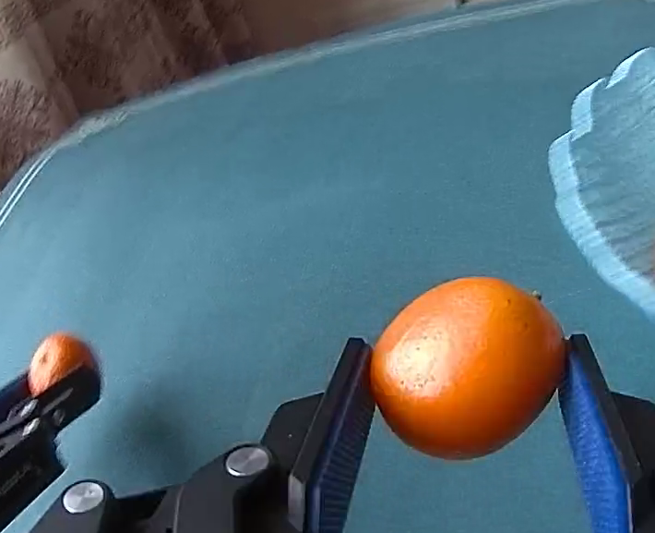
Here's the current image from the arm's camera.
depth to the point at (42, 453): 17.3 cm
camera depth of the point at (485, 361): 10.0 cm
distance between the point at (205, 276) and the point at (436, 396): 24.8 cm
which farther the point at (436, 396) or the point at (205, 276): the point at (205, 276)
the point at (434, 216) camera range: 29.4 cm
